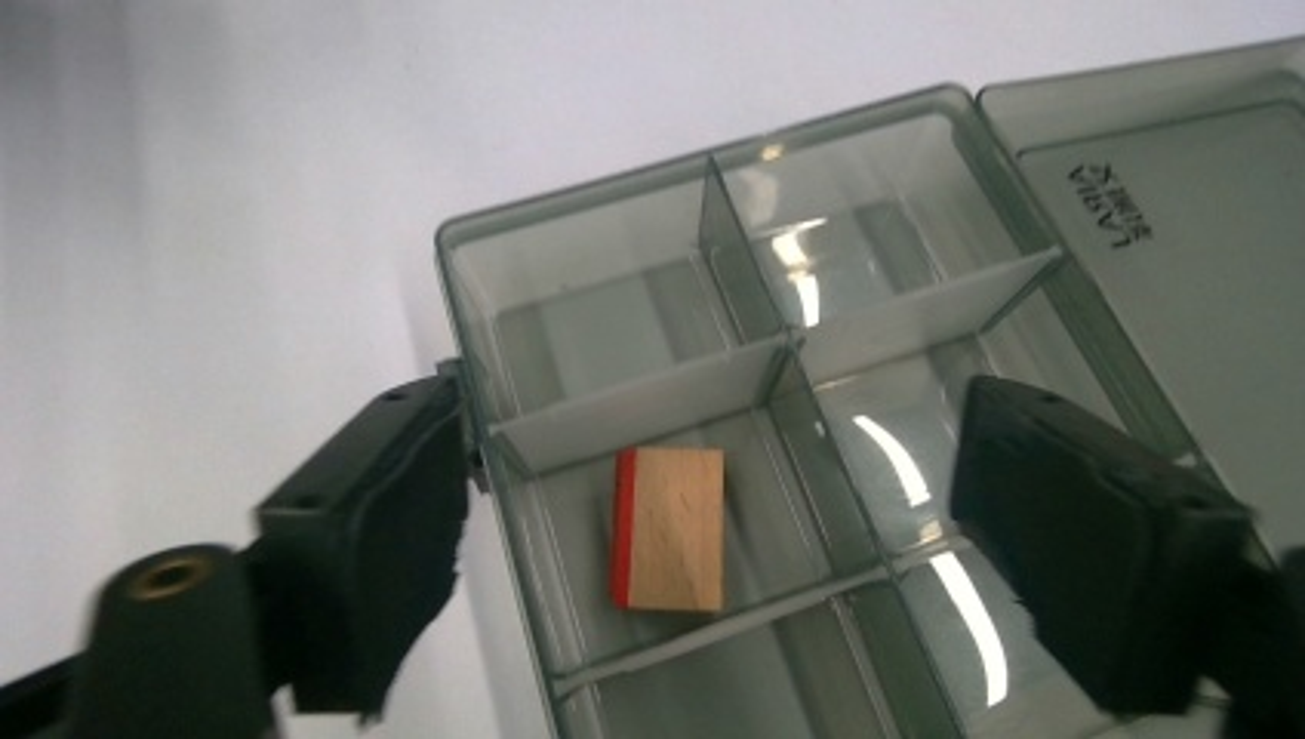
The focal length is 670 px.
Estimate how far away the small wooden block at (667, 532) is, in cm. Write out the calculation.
Actual size ~ 3.5 cm
Endpoints: (665, 611), (670, 448)
Size in the image = sqrt((670 - 665)**2 + (611 - 448)**2) = 163 px
Distance from the camera = focal length * actual size / size in the image = 670 * 3.5 / 163 = 14.4 cm
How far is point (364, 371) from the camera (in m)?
0.179
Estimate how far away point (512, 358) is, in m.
0.179
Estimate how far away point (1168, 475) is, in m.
0.065
